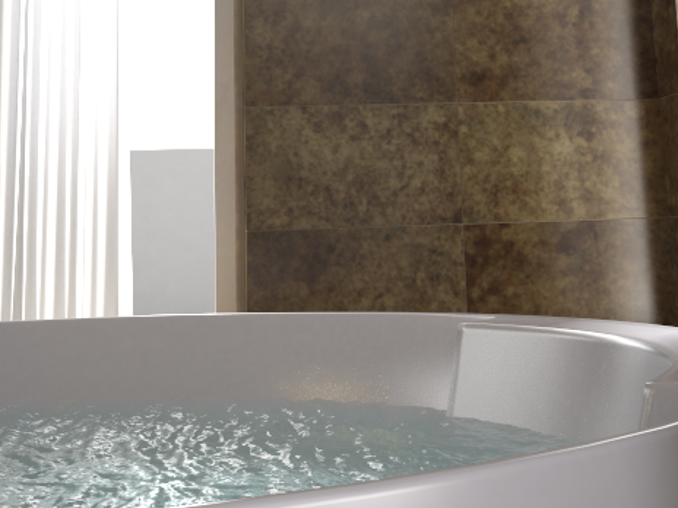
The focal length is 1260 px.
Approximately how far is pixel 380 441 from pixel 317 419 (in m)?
0.22

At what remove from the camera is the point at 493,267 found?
3.82 meters

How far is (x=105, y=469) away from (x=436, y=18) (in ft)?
8.08

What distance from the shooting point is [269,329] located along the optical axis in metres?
2.29

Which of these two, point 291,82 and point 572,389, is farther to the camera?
point 291,82

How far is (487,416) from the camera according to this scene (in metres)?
1.89

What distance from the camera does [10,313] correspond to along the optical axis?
11.9 feet

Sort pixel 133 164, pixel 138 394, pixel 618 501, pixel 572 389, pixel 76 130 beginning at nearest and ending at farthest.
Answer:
pixel 618 501
pixel 572 389
pixel 138 394
pixel 76 130
pixel 133 164

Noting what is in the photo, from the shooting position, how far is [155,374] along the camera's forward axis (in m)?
2.29

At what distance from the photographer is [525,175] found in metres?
3.82

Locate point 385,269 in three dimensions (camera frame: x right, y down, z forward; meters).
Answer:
(0.13, 0.04, 3.78)

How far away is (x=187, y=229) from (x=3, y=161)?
2.64 metres

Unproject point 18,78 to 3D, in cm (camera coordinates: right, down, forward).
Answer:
(-92, -50, 361)

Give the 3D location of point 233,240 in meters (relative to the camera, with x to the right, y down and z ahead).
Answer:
(-0.31, -0.05, 3.83)

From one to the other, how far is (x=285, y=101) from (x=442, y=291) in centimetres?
72

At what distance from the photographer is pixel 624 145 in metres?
3.86

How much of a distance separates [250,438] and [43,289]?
1.97 metres

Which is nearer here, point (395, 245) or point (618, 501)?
point (618, 501)

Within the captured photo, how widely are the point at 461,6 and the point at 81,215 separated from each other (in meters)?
1.27

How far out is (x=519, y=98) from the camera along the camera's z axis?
3820 mm

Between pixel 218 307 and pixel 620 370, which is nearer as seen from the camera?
pixel 620 370

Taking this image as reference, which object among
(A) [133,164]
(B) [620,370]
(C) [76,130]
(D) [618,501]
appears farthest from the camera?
(A) [133,164]

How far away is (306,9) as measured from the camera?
374 cm
